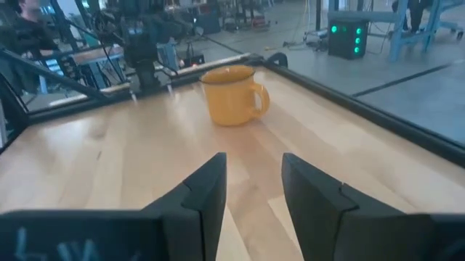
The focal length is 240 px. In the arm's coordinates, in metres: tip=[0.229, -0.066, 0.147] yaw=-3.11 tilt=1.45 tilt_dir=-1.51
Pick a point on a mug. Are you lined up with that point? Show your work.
Mug: at (231, 88)
Where the gripper would land if it went straight down: below the image
Error right in the image ≈ -0.024 m
Error up in the image ≈ 0.320 m
Image right, in the arm's axes = (cos(yaw), sin(yaw)) = (cos(-3.11), sin(-3.11)) = (-1.000, -0.032)
Image up, in the arm's axes = (-sin(yaw), cos(yaw)) = (0.032, -1.000)
Move = error right * image right + error up * image up = -0.024 * (-1.000, -0.032) + 0.320 * (0.032, -1.000) = (0.034, -0.319) m
Target = tip + move = (0.229, -0.066) + (0.034, -0.319) = (0.263, -0.385) m
Distance to move = sqrt(0.034^2 + (-0.319)^2) = 0.321 m
Lined up (within 0.02 m)? 0.321 >= 0.02, so no
